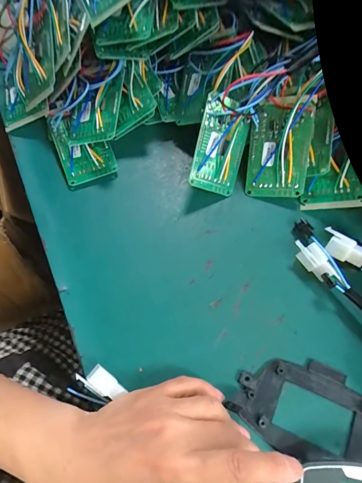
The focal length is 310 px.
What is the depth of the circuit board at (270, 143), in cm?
27.0
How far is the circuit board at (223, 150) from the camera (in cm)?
26.9
